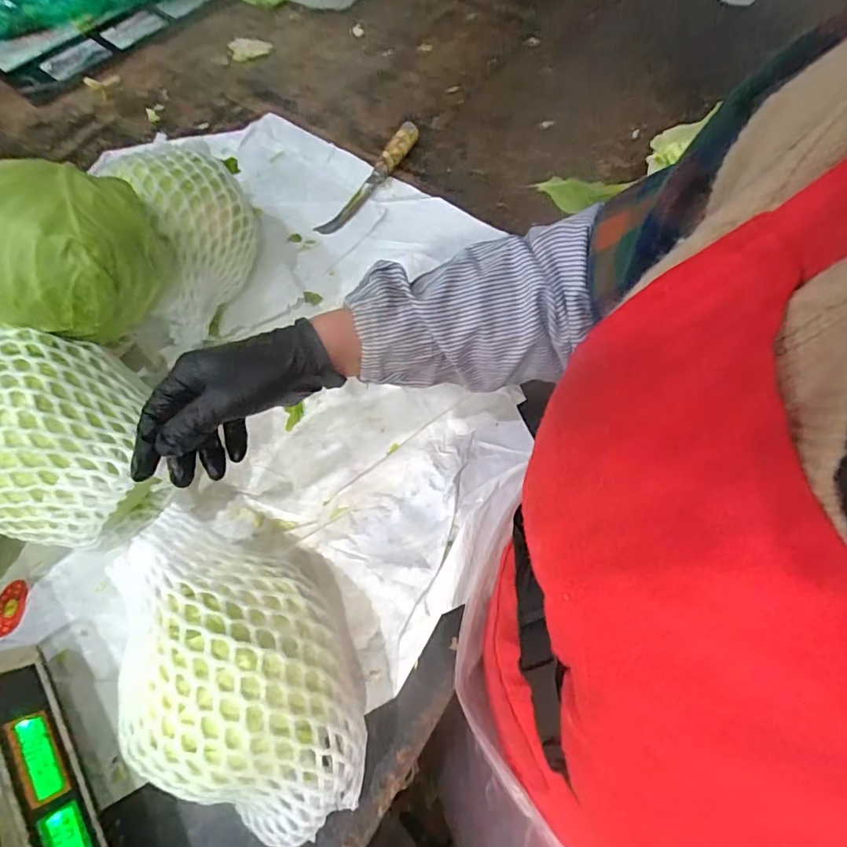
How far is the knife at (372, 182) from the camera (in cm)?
64.1
